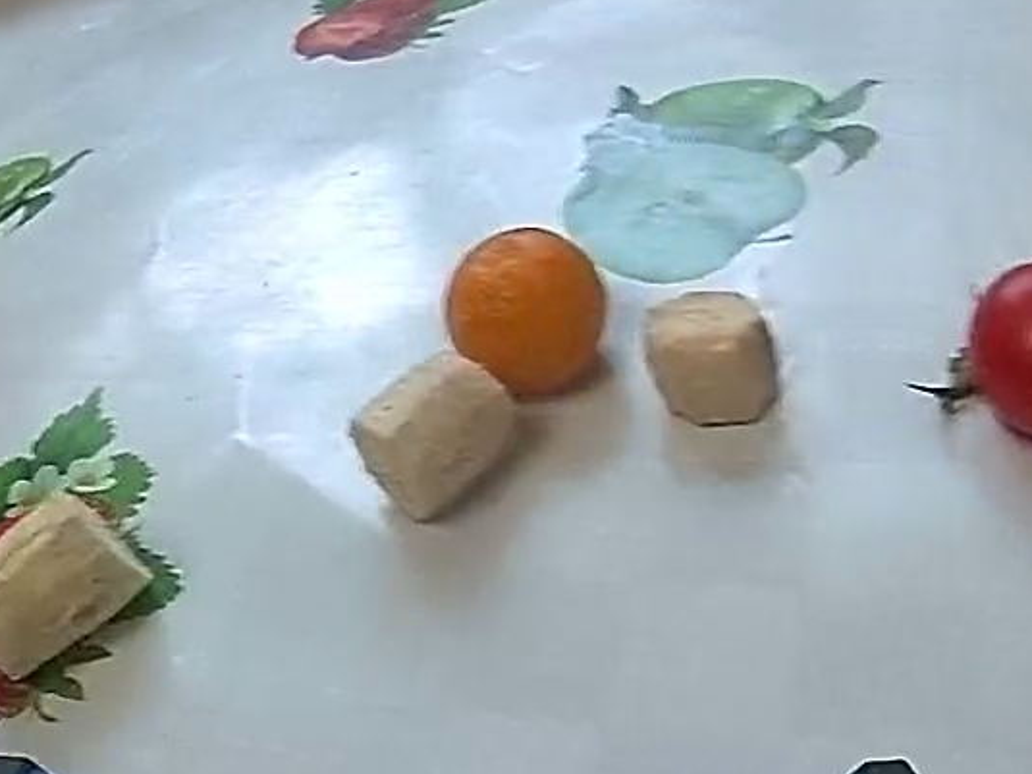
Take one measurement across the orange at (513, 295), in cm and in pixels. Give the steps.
Physical size ≈ 3.4 cm
Endpoints: (465, 258), (597, 360)
Size in pixels = √((597 − 465)² + (360 − 258)²) = 167 px
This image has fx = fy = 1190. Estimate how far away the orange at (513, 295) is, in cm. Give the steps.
Depth = focal length × physical size ÷ size in pixels = 1190 × 3.4 ÷ 167 = 24.2 cm
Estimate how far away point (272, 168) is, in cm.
35.6
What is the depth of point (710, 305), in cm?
23.1
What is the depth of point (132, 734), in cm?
22.1
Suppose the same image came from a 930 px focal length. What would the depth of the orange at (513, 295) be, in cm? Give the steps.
Depth = focal length × physical size ÷ size in pixels = 930 × 3.4 ÷ 167 = 18.9 cm
